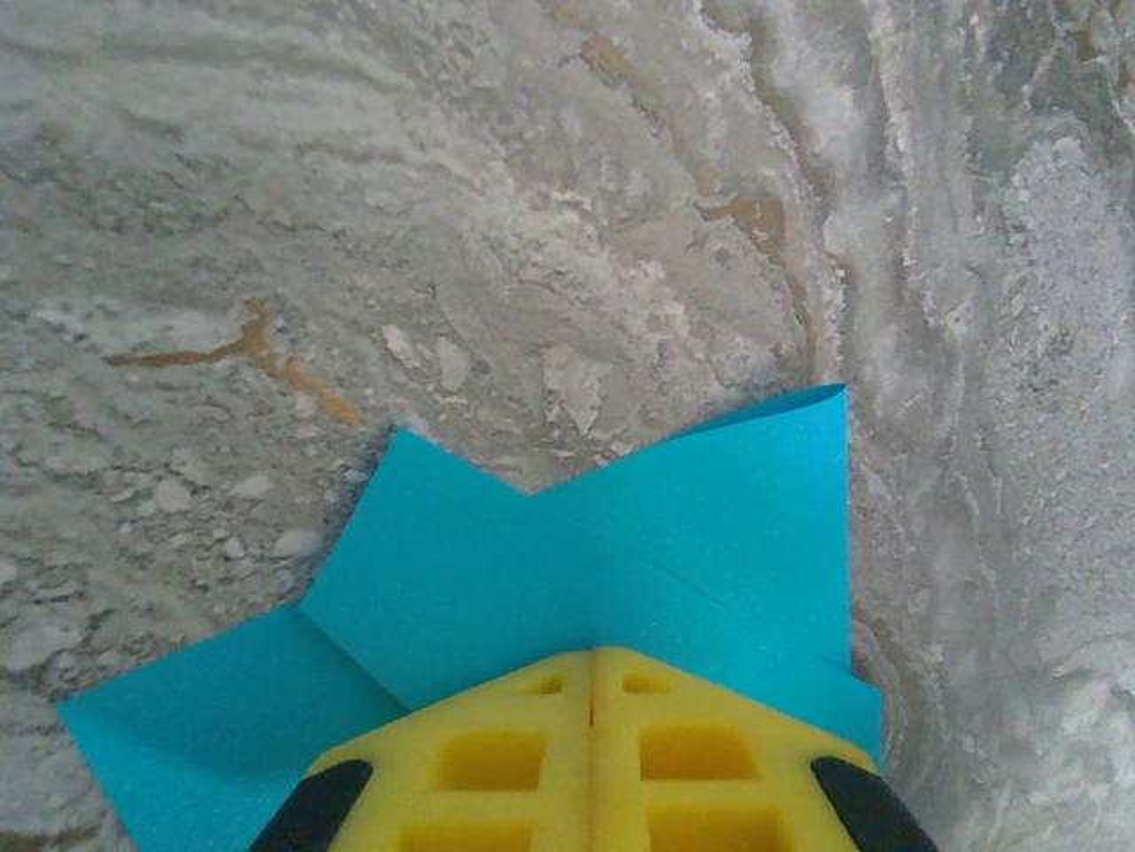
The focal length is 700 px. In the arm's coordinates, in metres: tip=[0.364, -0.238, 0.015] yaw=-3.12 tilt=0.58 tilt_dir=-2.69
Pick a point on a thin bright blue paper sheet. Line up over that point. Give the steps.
Thin bright blue paper sheet: pixel (584, 551)
Where the gripper would land: (582, 685)
Offset right in the image ≈ -0.002 m
Offset up in the image ≈ 0.021 m
Image right, in the arm's axes = (cos(yaw), sin(yaw)) = (cos(-3.12), sin(-3.12)) = (-1.000, -0.022)
Image up, in the arm's axes = (-sin(yaw), cos(yaw)) = (0.022, -1.000)
Move = offset right × image right + offset up × image up = -0.002 × (-1.000, -0.022) + 0.021 × (0.022, -1.000) = (0.002, -0.021) m
New position = tip + move = (0.364, -0.238) + (0.002, -0.021) = (0.366, -0.259) m
Length of the move = √(0.002² + (-0.021)²) = 0.021 m
Already lined up (within 0.02 m)? 0.021 ≥ 0.02, so no
